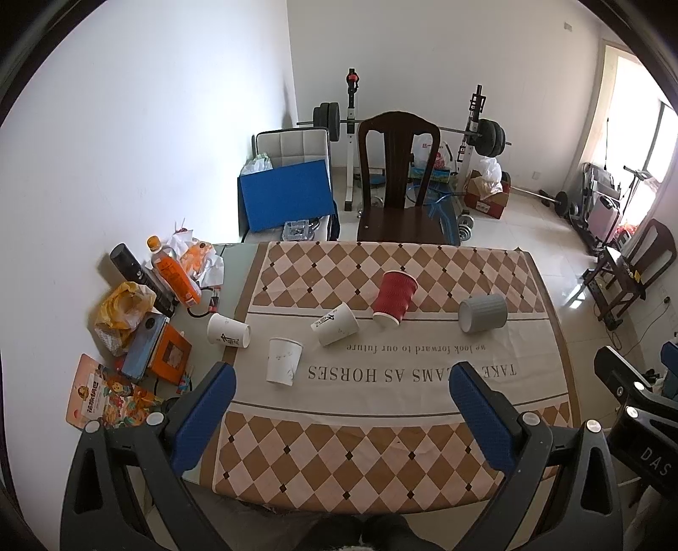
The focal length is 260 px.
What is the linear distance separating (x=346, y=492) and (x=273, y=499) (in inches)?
5.71

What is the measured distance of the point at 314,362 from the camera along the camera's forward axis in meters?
0.554

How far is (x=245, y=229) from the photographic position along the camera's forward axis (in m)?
1.291

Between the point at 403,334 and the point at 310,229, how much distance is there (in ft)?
2.682

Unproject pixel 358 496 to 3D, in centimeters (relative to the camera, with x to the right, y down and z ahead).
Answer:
(3.4, 39.4, 37.6)

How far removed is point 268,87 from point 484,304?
5.530 ft

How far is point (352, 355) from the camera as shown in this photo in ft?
1.841

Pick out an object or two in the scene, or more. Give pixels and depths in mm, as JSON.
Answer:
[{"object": "red ribbed cup", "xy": [394, 299], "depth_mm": 566}, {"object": "white cup", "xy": [334, 324], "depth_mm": 542}, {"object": "grey ribbed cup", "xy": [483, 313], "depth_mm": 522}, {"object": "blue board", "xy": [286, 197], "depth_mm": 1211}, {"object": "dark wooden chair", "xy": [398, 199], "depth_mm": 1370}, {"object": "checked tablecloth", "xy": [381, 445], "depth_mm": 439}]

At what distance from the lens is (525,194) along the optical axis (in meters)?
2.297

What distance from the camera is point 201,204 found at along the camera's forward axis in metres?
0.841

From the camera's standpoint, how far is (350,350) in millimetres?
569

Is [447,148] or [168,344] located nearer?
[168,344]

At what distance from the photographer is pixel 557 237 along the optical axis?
1.882m

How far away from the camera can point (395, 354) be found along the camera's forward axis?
1.830ft

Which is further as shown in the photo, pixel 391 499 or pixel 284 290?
pixel 284 290

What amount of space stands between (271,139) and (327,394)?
1281mm

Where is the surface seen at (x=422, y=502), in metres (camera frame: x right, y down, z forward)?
(0.158, 0.414, 0.355)

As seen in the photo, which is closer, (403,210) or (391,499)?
(391,499)
